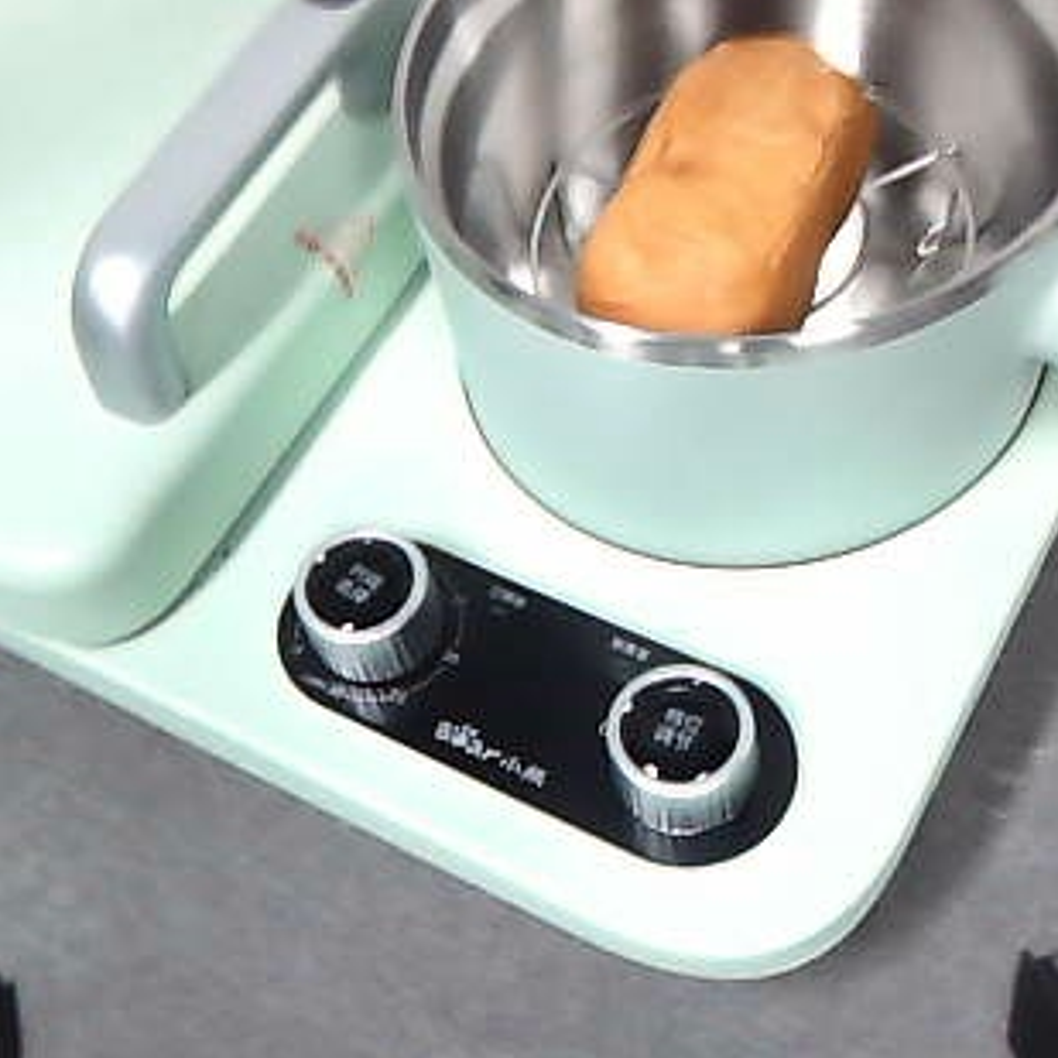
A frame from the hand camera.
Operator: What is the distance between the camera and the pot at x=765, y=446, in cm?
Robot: 33.6 cm
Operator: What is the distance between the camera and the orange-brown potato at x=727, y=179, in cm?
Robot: 32.7 cm
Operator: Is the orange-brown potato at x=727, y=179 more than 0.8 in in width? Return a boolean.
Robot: true
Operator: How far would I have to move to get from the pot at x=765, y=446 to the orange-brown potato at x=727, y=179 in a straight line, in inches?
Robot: 2.2 in
